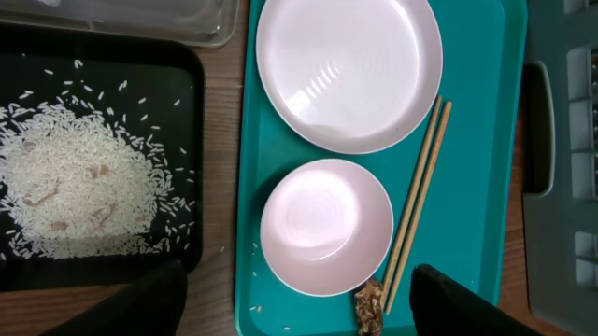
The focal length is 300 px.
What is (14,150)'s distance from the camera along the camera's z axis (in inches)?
9.42

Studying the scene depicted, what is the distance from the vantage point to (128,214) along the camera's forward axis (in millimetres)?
262

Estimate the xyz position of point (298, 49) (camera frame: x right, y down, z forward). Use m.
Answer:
(-0.001, -0.112, 0.283)

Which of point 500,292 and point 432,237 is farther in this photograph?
point 500,292

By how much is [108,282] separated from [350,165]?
8.79 inches

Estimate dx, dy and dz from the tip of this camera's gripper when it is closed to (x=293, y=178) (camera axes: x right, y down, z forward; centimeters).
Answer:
(-0.5, -2.5, 18.4)

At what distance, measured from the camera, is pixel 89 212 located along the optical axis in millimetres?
252

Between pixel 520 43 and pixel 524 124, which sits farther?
pixel 524 124

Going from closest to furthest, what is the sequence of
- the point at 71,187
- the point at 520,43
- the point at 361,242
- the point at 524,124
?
the point at 71,187, the point at 361,242, the point at 520,43, the point at 524,124

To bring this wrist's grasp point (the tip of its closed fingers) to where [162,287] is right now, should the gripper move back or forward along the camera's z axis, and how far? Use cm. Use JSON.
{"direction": "back", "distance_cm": 1.7}

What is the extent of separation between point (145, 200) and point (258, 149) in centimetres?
10.9

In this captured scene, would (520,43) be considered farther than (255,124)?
Yes

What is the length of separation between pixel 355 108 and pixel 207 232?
0.611 ft

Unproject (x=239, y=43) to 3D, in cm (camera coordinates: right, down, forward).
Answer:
(-5.6, -11.6, 27.9)

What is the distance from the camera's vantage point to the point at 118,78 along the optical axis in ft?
0.835

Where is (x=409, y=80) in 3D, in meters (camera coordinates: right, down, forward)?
(0.114, -0.091, 0.313)

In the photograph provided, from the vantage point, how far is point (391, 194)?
0.325 meters

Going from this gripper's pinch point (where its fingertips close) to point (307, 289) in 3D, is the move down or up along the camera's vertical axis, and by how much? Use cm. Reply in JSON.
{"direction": "down", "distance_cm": 7.1}

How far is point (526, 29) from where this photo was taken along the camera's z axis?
33.6 cm

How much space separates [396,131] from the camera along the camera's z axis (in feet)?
1.007

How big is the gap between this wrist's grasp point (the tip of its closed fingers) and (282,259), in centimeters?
19.0

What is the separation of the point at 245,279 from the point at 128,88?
0.199m

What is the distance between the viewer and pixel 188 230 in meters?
0.277

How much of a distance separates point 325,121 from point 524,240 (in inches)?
11.99

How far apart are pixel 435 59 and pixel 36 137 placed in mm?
363

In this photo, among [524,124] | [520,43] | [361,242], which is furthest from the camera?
[524,124]

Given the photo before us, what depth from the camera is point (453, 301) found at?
71mm
